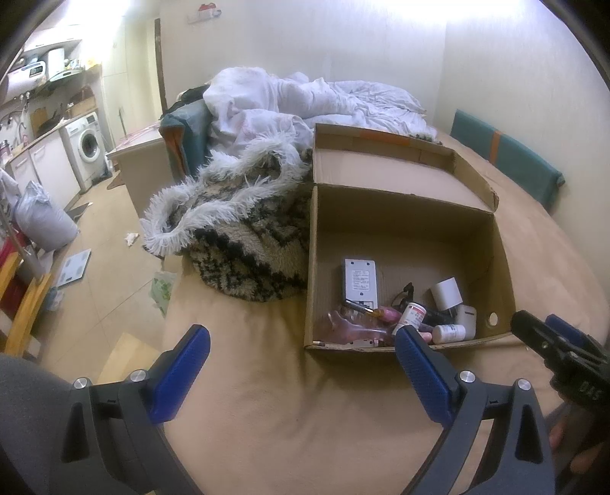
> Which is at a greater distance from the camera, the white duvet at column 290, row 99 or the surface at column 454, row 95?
The surface at column 454, row 95 is more distant.
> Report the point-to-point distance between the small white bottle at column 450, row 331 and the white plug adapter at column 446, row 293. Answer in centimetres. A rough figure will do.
Approximately 6cm.
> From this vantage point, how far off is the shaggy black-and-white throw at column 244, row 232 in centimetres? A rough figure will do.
Somewhere near 31cm.
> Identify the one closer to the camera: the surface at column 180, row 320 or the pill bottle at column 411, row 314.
The pill bottle at column 411, row 314 is closer to the camera.
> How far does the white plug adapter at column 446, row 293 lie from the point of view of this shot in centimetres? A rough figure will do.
About 29cm.
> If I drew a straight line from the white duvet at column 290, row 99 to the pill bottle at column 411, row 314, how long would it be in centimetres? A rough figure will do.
Close to 87cm.
